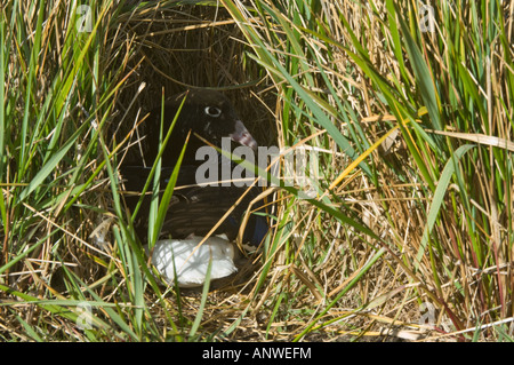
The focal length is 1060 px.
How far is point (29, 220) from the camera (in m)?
1.226
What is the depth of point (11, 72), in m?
1.264
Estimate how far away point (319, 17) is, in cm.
132.6
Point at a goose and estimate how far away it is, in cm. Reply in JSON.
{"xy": [195, 195], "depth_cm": 148.4}
